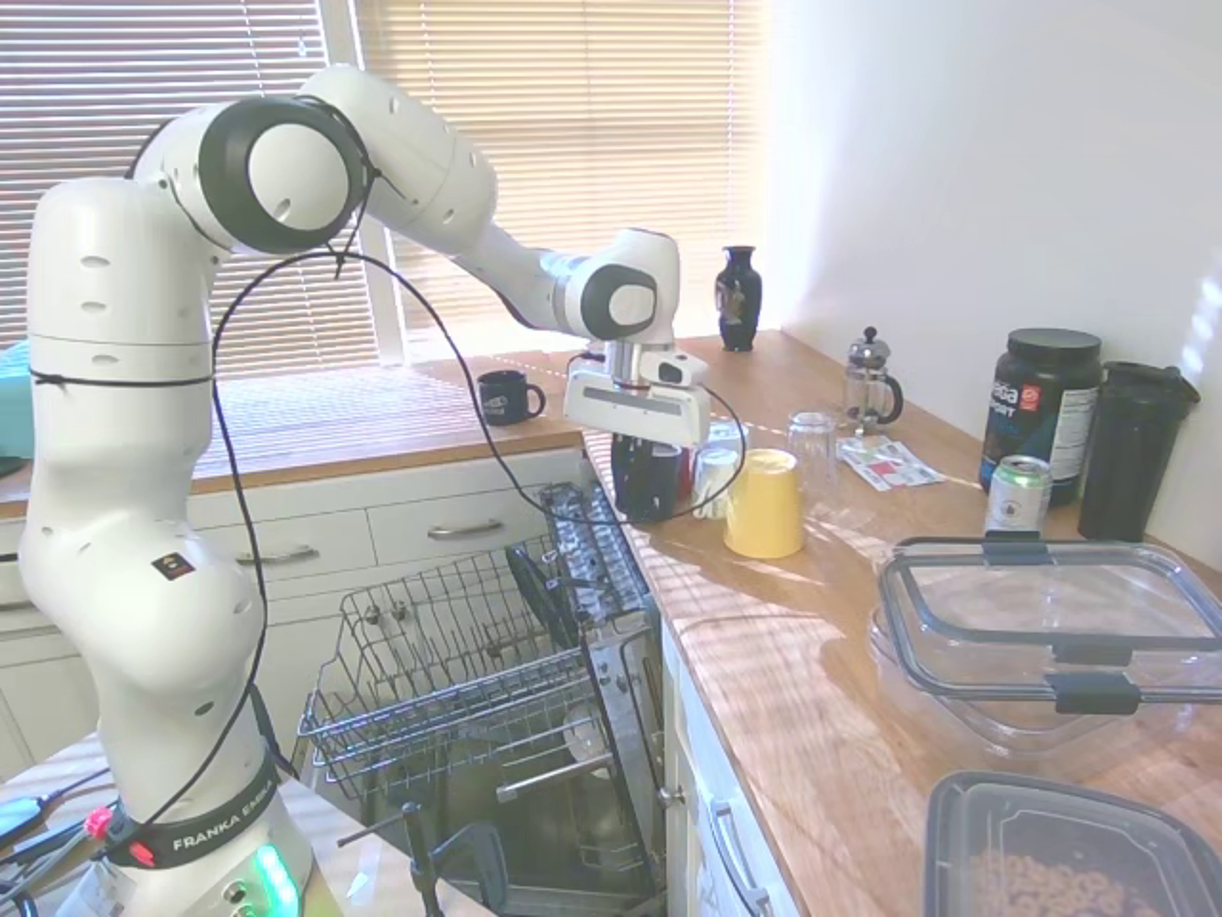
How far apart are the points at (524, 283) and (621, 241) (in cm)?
12.4
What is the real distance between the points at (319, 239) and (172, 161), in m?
0.12
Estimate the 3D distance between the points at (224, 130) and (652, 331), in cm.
51.7
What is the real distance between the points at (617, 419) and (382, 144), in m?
0.46
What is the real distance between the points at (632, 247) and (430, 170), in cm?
29.3
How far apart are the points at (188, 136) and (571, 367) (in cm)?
55.1
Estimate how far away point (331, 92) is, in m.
0.58
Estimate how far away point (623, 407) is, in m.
0.96
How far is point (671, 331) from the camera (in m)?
0.92
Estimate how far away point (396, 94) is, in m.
0.61
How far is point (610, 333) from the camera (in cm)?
83.9
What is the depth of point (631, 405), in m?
0.95
